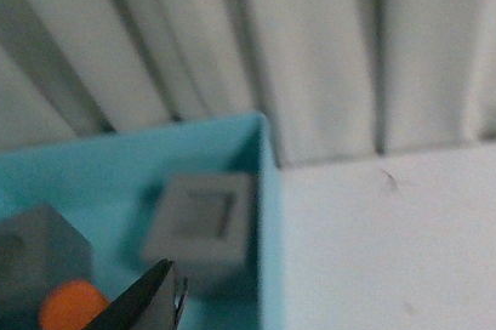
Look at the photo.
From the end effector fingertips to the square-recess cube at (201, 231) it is 32.2 cm.
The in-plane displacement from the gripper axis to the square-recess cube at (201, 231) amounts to 10.3 cm left and 18.7 cm down.
